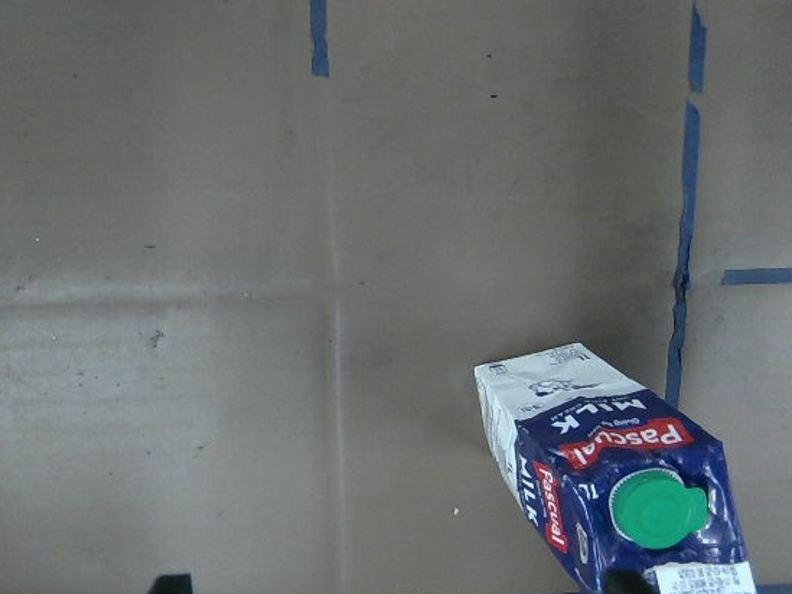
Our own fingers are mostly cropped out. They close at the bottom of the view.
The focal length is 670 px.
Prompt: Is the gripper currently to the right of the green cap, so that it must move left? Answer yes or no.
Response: No.

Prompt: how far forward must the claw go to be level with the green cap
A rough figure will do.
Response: 114 millimeters.

